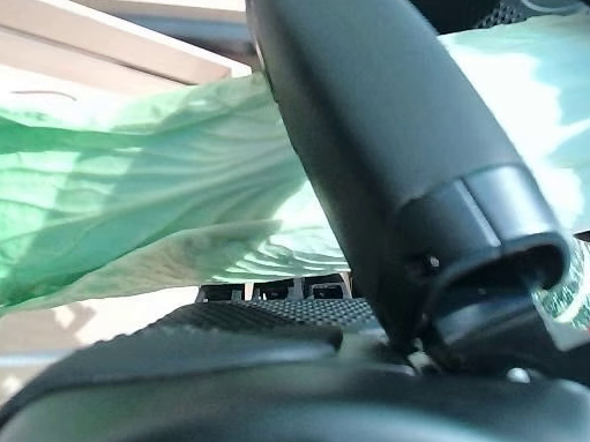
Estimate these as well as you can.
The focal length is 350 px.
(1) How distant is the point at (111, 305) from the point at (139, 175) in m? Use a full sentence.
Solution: Going straight from the point at (139, 175) to the point at (111, 305) covers 0.341 m.
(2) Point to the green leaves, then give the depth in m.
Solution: (94, 199), 0.107 m
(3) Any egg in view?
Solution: no
